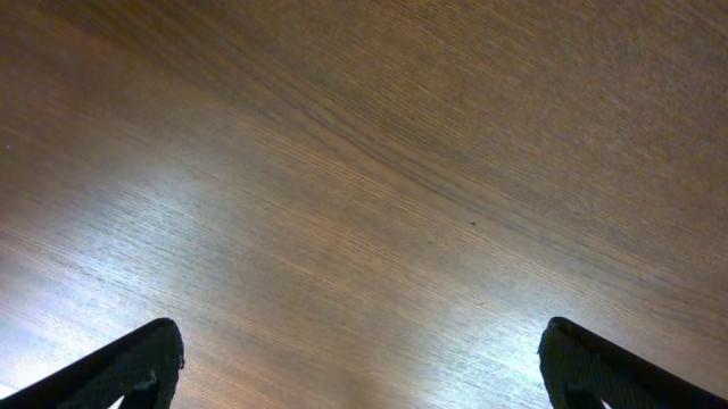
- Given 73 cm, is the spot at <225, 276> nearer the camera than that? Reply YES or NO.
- YES
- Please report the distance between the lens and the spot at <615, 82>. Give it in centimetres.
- 23.4 cm
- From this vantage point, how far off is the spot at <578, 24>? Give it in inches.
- 8.8 in
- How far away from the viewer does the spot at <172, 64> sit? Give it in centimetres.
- 25.3 cm
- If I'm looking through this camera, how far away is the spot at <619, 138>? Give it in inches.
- 9.6 in
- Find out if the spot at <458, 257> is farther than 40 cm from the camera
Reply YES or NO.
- NO
